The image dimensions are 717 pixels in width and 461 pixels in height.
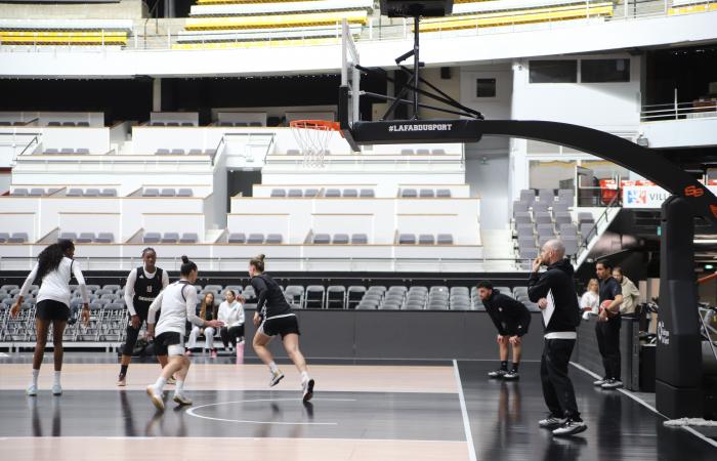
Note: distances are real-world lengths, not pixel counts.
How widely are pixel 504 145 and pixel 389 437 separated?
30.7 m

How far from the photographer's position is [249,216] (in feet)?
101

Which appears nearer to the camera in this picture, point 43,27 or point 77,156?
point 77,156

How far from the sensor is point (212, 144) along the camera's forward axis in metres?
37.9

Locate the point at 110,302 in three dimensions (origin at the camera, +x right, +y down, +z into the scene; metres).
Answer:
(-6.14, 1.78, 24.27)

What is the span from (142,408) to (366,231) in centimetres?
1911

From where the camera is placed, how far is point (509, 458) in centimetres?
851

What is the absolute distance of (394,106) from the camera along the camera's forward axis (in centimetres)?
1228

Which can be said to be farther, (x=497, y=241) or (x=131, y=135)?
(x=131, y=135)

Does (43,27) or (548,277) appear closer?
(548,277)

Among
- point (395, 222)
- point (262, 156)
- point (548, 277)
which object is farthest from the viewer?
point (262, 156)

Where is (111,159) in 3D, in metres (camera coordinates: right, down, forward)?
(-8.84, -2.54, 35.09)

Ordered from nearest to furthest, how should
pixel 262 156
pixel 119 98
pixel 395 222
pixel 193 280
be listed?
pixel 193 280 → pixel 395 222 → pixel 262 156 → pixel 119 98

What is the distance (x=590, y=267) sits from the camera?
27.1 meters

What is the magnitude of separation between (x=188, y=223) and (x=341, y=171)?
19.4 ft

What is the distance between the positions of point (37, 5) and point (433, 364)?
32068mm

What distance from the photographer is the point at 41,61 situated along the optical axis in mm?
39469

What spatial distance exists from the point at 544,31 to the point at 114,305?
18.0m

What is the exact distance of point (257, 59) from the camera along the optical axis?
1501 inches

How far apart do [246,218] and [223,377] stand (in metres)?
15.5

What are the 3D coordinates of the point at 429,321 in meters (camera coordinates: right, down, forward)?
(1.46, 1.86, 20.09)

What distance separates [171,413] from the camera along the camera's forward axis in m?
11.2

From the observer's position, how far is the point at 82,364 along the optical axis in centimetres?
1848
